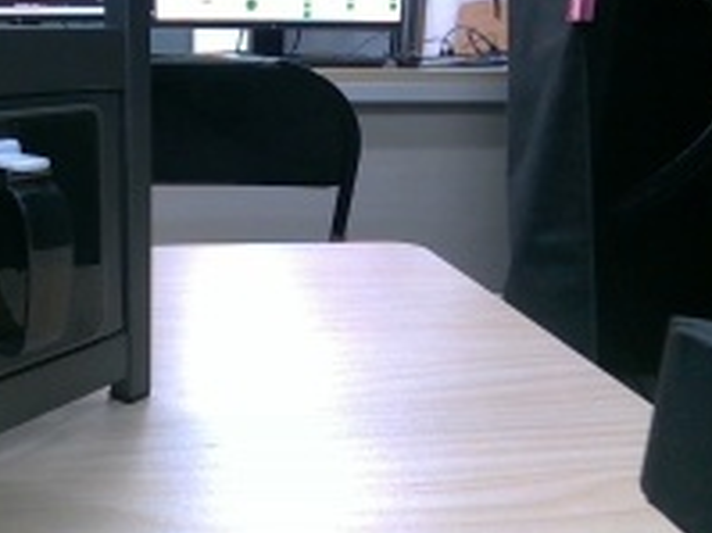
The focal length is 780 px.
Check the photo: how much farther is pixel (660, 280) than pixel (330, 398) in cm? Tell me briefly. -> It's 116.6 cm farther away.
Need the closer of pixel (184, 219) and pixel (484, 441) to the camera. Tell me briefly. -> Pixel (484, 441), I think.
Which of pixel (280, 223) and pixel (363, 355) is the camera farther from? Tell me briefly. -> pixel (280, 223)
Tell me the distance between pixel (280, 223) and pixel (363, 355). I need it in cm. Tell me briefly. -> The distance is about 126.1 cm.
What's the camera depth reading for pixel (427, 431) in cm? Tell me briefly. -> Somewhere near 22.0 cm.
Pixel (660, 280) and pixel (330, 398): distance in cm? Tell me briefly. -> About 126.6 cm apart.
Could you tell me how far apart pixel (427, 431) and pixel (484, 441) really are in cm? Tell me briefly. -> approx 1.5 cm
